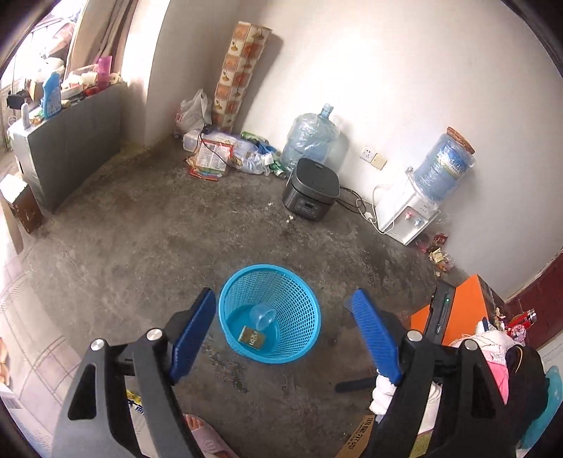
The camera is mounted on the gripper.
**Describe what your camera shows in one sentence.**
A blue basket with a couple of small items in it sits on a grey floor between two dark gripper fingers, with a black appliance, large water bottles and bags along the wall behind it.

**Is it the rice cooker at (311, 188) or the point at (252, 337) that's farther from the camera?**
rice cooker

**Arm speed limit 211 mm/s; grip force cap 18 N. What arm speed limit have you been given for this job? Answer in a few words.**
211 mm/s

**Estimate the real-world distance between the point at (243, 235) and the blue basket at (298, 317). [centimeters] Leave out the unit.**
42.1

**Guess how far the point at (345, 191) is from the lens. [centimeters] Leave out the unit.**
140.6

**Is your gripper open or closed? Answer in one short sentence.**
The gripper is open.

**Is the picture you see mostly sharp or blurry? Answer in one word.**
Sharp

